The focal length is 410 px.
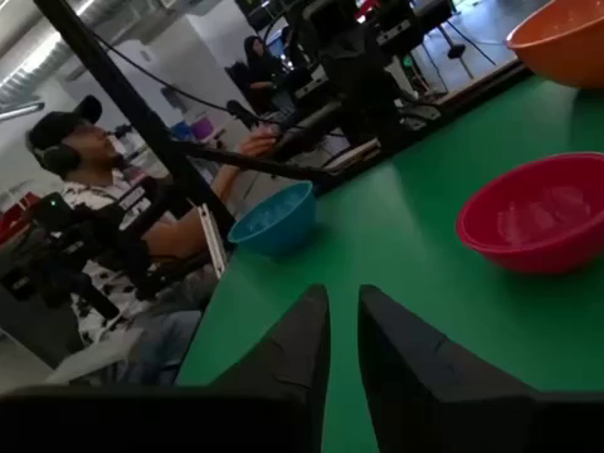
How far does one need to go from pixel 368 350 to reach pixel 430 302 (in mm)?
272

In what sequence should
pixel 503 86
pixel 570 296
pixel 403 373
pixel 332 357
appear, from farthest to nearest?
1. pixel 503 86
2. pixel 332 357
3. pixel 570 296
4. pixel 403 373

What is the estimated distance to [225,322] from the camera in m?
0.549

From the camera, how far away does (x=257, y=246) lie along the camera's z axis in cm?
61.0

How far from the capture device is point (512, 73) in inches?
25.68

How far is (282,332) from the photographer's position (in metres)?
0.075

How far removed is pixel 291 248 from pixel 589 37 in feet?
1.430

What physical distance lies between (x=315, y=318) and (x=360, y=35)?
0.512 meters

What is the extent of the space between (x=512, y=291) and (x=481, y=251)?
0.050 m

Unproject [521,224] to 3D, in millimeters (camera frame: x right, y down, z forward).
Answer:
(181, -2, 334)

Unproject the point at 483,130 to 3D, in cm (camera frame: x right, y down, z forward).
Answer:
(25.7, -13.6, 57.2)

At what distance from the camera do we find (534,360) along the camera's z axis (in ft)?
0.806

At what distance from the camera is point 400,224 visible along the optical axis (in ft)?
1.607

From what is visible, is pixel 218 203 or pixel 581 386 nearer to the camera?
pixel 581 386

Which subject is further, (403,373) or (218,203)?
(218,203)

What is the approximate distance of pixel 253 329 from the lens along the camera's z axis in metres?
0.490

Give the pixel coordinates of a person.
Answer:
(88, 164)

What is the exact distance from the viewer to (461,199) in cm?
45.4
